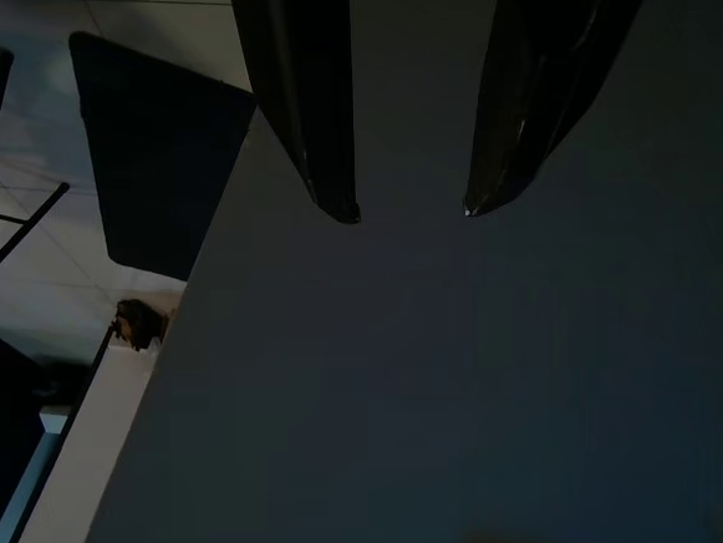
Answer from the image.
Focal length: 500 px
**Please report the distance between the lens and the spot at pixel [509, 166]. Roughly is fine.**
0.08 meters

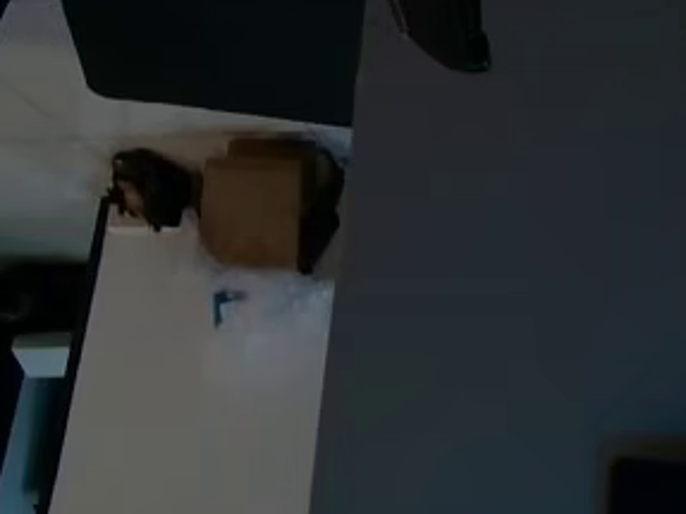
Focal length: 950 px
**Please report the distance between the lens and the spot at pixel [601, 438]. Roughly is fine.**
0.34 meters

